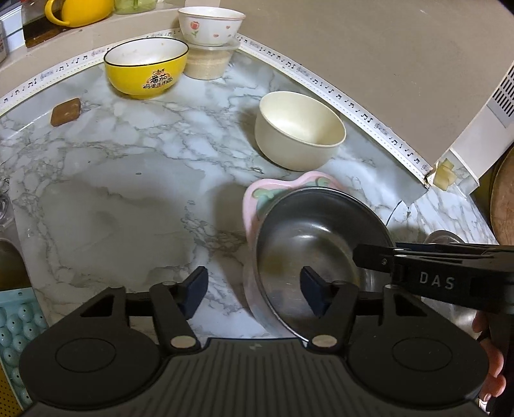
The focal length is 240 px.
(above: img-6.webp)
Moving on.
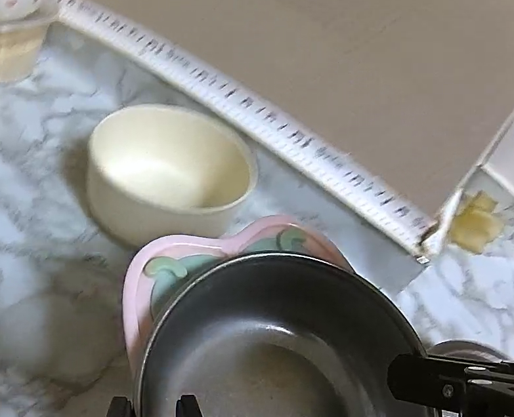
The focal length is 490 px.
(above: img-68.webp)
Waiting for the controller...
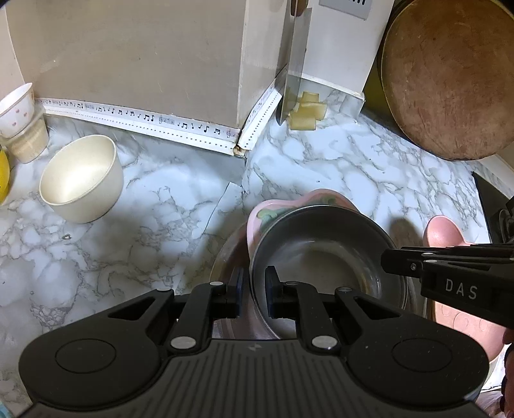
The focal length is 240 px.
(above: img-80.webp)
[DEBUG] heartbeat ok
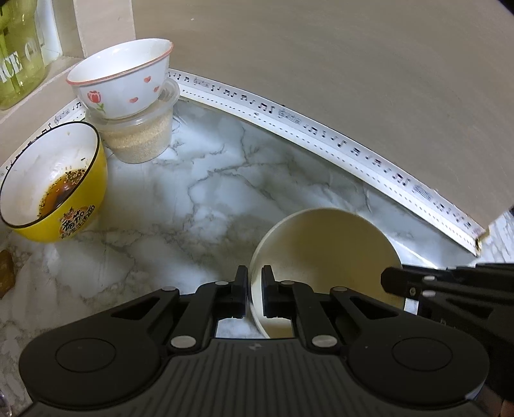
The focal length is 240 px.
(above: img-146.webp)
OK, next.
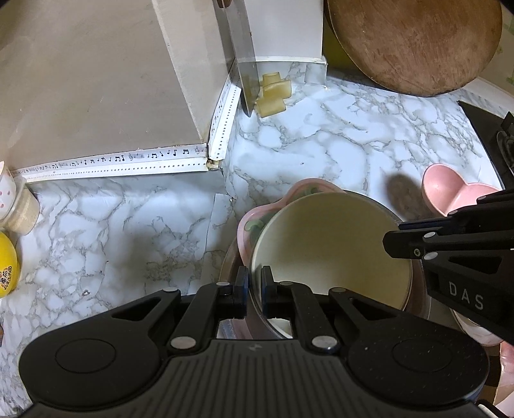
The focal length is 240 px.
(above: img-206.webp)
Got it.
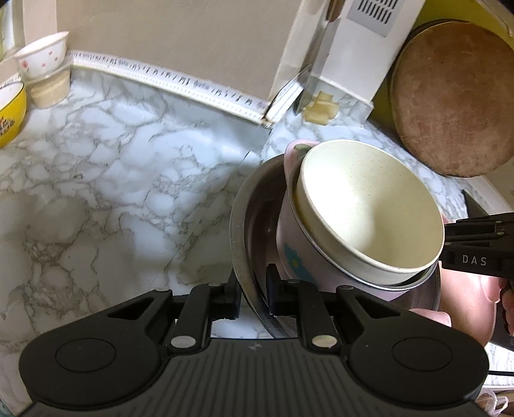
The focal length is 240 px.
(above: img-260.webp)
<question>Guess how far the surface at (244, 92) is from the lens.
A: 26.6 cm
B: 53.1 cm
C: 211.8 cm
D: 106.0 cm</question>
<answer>A: 26.6 cm</answer>
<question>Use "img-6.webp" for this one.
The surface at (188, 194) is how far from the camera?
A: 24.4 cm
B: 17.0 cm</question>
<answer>A: 24.4 cm</answer>
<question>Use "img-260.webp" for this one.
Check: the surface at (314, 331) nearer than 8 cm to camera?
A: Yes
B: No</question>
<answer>A: Yes</answer>
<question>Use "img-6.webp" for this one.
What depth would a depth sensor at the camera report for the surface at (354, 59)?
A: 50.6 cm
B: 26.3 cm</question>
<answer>B: 26.3 cm</answer>
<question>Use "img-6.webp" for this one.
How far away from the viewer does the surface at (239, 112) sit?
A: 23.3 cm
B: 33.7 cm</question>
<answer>B: 33.7 cm</answer>
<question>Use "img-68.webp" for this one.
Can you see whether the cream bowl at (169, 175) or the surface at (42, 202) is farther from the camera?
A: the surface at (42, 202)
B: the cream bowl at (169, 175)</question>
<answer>B: the cream bowl at (169, 175)</answer>
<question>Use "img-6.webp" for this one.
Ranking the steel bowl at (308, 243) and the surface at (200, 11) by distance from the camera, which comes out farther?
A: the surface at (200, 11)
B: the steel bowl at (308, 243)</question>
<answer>A: the surface at (200, 11)</answer>
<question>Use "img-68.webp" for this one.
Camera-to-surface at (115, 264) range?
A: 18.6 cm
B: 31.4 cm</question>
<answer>B: 31.4 cm</answer>
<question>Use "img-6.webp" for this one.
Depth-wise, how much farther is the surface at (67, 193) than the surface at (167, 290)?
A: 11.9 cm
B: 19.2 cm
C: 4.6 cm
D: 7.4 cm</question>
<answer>A: 11.9 cm</answer>
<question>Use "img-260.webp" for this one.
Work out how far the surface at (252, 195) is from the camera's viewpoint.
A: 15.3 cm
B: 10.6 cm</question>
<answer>A: 15.3 cm</answer>
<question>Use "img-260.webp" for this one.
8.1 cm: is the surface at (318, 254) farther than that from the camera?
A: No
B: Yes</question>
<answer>B: Yes</answer>
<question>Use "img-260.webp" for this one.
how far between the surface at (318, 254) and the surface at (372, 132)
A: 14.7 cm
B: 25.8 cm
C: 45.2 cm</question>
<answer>C: 45.2 cm</answer>
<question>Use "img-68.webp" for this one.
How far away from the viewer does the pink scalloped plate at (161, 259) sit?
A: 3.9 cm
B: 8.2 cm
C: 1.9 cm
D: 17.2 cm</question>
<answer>D: 17.2 cm</answer>
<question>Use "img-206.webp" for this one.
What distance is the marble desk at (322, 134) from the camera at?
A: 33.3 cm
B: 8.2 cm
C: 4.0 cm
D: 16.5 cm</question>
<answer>A: 33.3 cm</answer>
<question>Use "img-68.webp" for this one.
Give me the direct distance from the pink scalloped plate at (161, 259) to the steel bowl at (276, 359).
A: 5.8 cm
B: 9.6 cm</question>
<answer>A: 5.8 cm</answer>
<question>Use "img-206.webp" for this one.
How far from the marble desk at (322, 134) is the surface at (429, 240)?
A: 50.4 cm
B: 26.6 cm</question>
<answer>B: 26.6 cm</answer>
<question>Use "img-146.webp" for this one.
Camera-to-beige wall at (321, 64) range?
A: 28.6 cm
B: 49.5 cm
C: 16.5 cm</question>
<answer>C: 16.5 cm</answer>
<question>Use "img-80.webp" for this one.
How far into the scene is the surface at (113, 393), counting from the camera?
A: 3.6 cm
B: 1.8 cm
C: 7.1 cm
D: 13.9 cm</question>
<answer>A: 3.6 cm</answer>
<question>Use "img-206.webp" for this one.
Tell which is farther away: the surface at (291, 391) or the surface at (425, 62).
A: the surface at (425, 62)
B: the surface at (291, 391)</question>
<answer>A: the surface at (425, 62)</answer>
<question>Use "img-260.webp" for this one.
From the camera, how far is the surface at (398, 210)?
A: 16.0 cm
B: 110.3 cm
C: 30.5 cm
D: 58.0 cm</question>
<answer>A: 16.0 cm</answer>
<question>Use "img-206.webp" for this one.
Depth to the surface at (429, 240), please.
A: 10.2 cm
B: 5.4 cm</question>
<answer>A: 10.2 cm</answer>
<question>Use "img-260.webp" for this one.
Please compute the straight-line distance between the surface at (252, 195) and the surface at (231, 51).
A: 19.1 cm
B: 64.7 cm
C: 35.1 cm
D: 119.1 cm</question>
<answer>A: 19.1 cm</answer>
